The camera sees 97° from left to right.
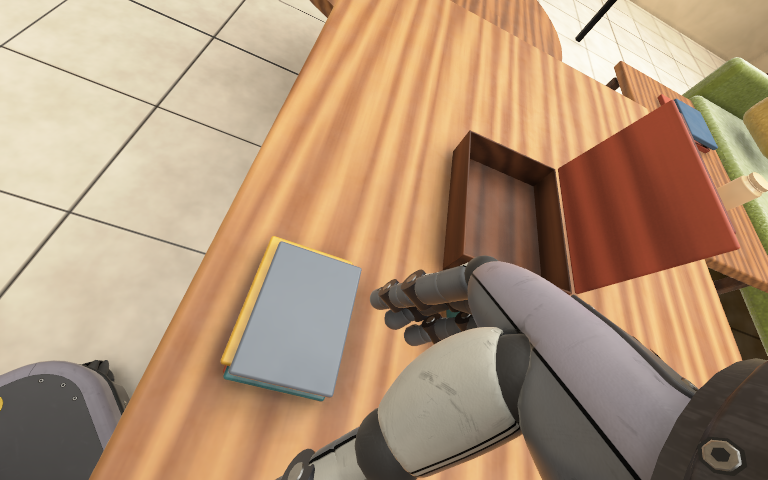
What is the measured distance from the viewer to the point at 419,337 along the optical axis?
18.1 centimetres

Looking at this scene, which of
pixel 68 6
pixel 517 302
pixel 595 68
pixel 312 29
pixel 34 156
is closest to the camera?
pixel 517 302

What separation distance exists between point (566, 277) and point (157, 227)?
1156 mm

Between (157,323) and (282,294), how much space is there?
2.856 ft

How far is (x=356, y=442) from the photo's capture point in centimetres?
8.8

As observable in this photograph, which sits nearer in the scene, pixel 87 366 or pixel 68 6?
pixel 87 366

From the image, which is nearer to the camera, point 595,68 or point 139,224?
point 139,224

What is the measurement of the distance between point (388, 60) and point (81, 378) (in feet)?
2.780

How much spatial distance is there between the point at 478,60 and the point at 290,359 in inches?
27.65

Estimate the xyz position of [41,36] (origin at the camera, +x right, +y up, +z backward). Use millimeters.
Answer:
(-1243, 739, -1245)

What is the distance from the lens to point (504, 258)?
1.595 ft

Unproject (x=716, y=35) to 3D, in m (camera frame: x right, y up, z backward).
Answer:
(4.534, 2.788, -4.679)

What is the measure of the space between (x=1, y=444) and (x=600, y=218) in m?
1.032

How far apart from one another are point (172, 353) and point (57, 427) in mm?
590

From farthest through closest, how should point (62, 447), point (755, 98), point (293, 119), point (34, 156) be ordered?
1. point (755, 98)
2. point (34, 156)
3. point (62, 447)
4. point (293, 119)

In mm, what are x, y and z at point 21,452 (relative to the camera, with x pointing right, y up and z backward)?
(-635, -372, -601)

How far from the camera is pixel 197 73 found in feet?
4.671

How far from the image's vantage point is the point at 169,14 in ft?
4.971

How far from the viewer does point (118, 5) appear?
1436mm

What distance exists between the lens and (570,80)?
845 millimetres

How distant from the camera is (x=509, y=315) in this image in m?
0.084

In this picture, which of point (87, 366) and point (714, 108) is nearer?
point (87, 366)

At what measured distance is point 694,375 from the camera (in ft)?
1.714
